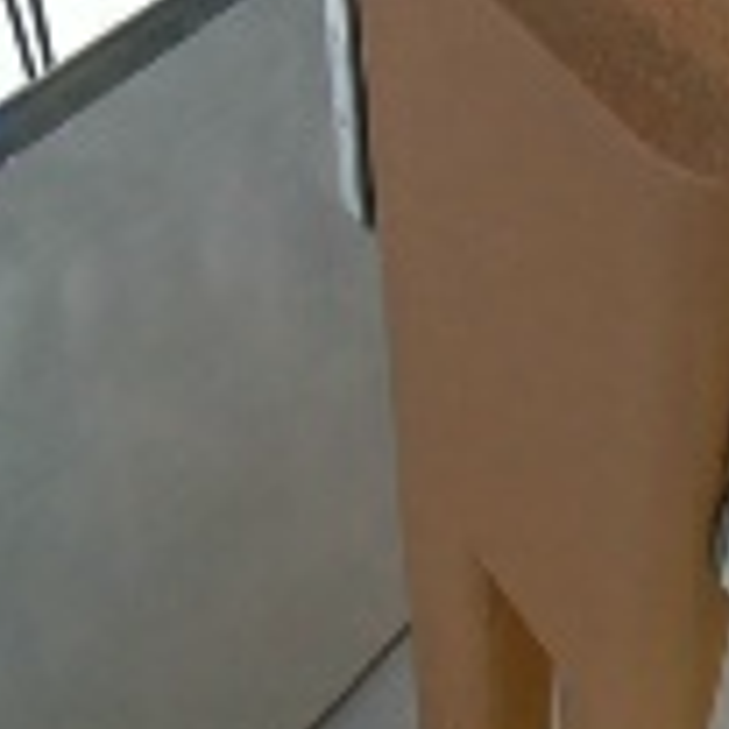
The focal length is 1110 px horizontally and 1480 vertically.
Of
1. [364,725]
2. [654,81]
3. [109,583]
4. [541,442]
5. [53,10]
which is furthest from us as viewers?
[53,10]

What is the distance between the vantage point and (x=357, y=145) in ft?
0.531

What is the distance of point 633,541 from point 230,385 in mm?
347

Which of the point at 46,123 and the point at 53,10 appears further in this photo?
the point at 53,10

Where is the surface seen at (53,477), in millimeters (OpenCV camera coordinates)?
(-117, 33, 435)

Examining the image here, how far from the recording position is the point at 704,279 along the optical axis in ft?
0.354

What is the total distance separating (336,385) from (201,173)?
0.281ft

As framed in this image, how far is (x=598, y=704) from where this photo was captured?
0.523ft

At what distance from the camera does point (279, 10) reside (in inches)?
19.34

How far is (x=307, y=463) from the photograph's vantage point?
48.2cm

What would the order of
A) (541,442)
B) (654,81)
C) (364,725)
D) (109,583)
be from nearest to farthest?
(654,81) < (541,442) < (109,583) < (364,725)

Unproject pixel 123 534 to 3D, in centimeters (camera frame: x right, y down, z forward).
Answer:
(-9.3, 5.1, 44.5)

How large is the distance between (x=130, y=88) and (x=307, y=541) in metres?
0.153

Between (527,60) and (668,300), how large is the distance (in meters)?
0.024

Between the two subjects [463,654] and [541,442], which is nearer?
[541,442]

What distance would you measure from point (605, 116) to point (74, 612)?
1.191 feet

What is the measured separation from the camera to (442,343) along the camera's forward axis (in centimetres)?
15.9

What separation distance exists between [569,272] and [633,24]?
21 millimetres

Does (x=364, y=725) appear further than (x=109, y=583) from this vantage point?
Yes

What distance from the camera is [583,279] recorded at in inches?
4.81

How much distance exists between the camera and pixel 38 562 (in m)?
0.431

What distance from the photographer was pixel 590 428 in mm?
132

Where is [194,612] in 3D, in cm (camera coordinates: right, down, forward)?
(-6.8, 7.6, 45.5)
